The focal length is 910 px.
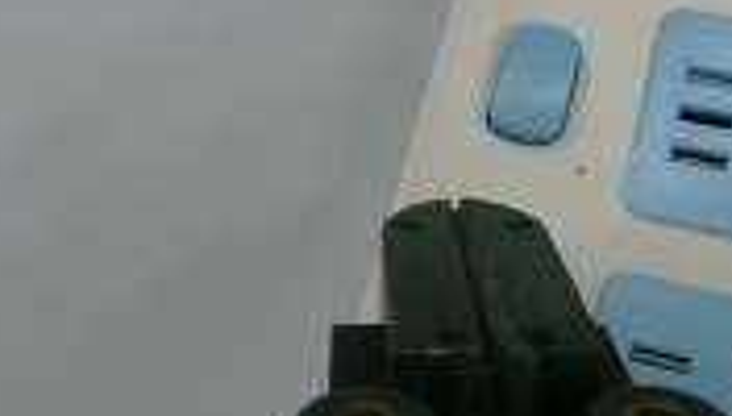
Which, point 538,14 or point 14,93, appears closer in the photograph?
point 538,14

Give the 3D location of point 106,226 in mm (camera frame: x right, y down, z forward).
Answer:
(-49, 4, 172)

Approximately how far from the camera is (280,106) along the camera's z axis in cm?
17.5

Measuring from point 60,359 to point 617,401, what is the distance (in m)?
0.118

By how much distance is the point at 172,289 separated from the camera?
0.541ft

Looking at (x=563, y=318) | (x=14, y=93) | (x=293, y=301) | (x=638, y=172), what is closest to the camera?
(x=563, y=318)

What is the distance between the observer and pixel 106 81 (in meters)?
0.183

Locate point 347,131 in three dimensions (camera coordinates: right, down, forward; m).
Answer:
(-0.003, -0.014, 0.171)

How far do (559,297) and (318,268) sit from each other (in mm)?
81

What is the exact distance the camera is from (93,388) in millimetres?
161

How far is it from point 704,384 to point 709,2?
58 millimetres

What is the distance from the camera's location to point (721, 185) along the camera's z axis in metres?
0.124

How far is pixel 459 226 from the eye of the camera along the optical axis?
10.3 cm

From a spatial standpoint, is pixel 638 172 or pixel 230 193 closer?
pixel 638 172

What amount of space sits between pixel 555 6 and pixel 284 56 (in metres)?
0.060

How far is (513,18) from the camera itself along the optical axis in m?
0.139

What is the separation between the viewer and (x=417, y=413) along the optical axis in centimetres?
7.2

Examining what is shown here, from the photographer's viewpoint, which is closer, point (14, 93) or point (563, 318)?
point (563, 318)

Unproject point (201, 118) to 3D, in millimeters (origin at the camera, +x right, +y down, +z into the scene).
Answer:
(-32, -17, 177)

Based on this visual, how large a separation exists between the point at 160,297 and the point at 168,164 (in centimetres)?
2.6

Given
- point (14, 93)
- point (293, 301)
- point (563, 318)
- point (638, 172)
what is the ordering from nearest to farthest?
1. point (563, 318)
2. point (638, 172)
3. point (293, 301)
4. point (14, 93)

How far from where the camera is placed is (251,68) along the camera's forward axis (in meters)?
0.179

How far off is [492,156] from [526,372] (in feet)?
0.196
